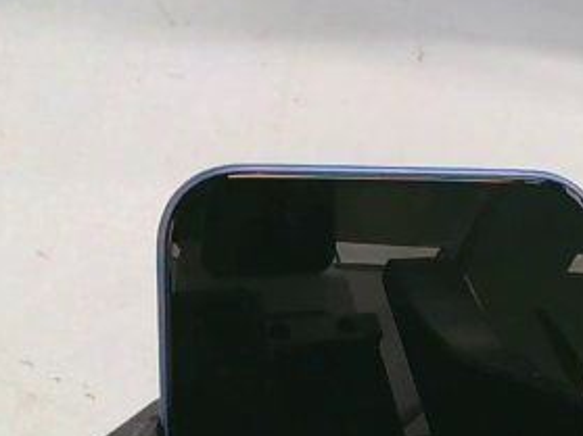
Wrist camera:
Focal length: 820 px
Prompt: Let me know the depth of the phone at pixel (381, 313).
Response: 131 mm

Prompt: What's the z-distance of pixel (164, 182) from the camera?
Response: 402 mm

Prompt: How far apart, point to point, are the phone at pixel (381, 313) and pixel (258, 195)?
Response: 27 mm

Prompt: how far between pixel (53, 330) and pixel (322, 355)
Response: 251 mm

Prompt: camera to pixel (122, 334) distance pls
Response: 353 mm

